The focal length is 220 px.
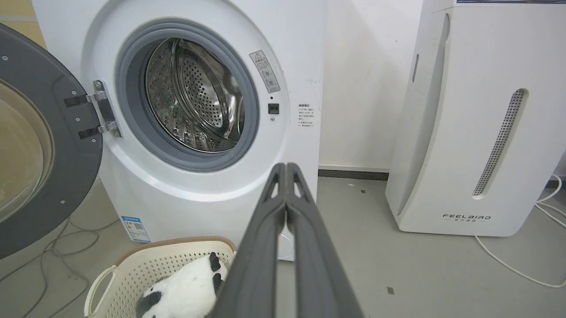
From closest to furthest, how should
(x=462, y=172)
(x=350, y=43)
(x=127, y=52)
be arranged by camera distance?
(x=127, y=52) → (x=462, y=172) → (x=350, y=43)

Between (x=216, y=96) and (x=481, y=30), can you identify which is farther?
(x=216, y=96)

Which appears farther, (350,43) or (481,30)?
(350,43)

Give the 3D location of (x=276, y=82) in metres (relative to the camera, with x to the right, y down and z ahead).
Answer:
(-0.011, -0.146, 0.425)

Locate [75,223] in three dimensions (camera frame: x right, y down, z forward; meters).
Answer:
(-0.838, 0.272, 0.849)

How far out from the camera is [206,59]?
30.31 inches

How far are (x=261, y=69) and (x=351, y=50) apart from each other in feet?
1.820

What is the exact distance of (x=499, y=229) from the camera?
0.666 metres

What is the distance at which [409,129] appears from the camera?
67.5 cm

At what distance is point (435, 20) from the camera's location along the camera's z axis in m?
0.519

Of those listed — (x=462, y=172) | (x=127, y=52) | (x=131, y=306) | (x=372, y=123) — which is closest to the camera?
(x=127, y=52)

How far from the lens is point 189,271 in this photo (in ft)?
1.677

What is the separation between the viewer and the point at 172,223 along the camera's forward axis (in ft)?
2.095

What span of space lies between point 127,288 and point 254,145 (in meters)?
0.465

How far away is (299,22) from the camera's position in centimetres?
35.9

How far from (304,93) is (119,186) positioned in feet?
1.885

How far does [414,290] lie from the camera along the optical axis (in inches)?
22.53

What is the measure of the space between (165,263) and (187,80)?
64.8cm

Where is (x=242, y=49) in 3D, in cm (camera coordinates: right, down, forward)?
(-7.4, -20.3, 40.9)

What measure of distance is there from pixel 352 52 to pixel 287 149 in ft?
1.906

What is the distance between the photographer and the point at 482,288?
56.0cm

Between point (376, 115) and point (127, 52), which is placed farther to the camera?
point (376, 115)

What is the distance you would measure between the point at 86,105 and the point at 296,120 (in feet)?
1.518
